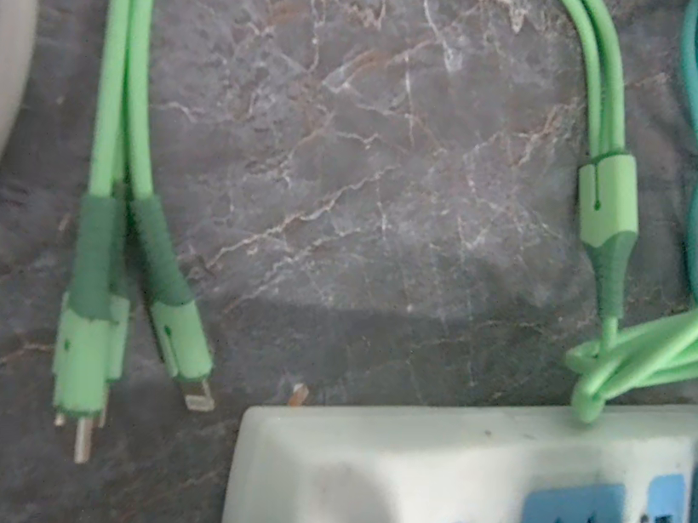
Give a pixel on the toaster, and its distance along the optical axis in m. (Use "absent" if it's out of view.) absent
